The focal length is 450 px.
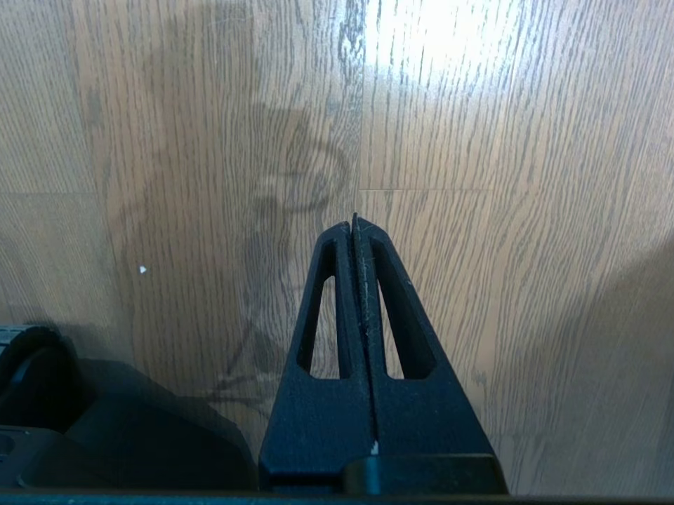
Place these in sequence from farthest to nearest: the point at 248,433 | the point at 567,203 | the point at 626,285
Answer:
the point at 248,433 > the point at 626,285 > the point at 567,203

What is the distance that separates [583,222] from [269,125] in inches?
12.61

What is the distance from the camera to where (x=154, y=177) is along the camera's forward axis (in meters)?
0.421

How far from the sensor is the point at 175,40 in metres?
0.374

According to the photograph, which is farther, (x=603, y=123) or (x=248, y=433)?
(x=248, y=433)

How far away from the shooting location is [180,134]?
40.6 cm

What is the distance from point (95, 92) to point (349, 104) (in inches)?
8.93

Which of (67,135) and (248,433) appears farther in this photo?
(248,433)

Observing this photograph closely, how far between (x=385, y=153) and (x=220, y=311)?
9.46 inches

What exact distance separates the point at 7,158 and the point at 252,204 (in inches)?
9.33

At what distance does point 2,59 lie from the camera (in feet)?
1.227

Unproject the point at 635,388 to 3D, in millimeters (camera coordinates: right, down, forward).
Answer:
(352, 162, 544)

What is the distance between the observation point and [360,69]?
38.9cm

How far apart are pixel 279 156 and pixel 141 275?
19.6 centimetres

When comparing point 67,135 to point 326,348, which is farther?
point 326,348

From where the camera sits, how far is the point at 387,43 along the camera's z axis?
38.2 centimetres

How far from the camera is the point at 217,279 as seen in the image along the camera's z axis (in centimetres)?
46.6

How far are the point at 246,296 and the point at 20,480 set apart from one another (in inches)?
9.62

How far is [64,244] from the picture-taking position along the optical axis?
0.446 meters

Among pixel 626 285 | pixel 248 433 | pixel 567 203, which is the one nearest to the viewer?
pixel 567 203

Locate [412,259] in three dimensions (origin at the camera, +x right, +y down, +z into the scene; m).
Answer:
(0.075, 0.006, 0.463)

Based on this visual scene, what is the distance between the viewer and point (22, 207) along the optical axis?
42.9 cm

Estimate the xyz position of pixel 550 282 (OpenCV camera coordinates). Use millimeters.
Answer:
(223, 31, 482)
